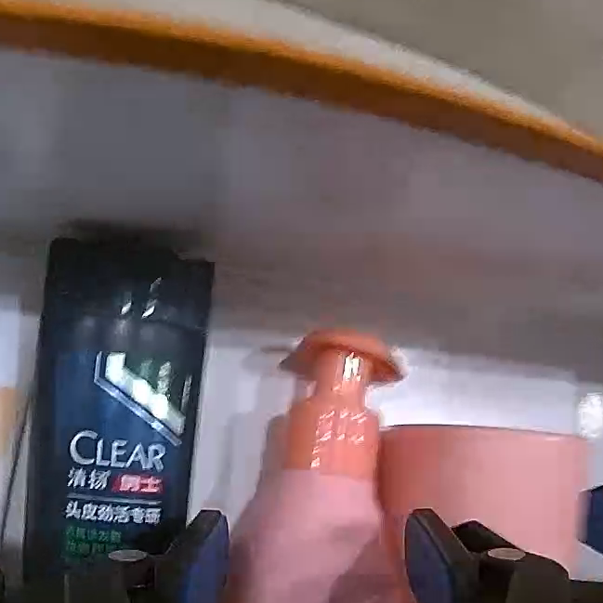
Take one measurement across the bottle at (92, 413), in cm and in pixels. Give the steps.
True span ≈ 3.8 cm
Endpoints: (33, 407), (195, 425)
Span in the image = sqrt((195 - 33)^2 + (425 - 407)^2) = 163 px
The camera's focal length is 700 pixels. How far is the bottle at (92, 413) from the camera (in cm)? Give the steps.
Depth = focal length * true span / span in the image = 700 * 3.8 / 163 = 16.3 cm
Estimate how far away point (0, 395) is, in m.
0.152
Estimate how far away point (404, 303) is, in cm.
20.2
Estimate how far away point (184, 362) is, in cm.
15.9
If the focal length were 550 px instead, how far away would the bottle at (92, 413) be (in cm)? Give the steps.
Depth = focal length * true span / span in the image = 550 * 3.8 / 163 = 12.8 cm
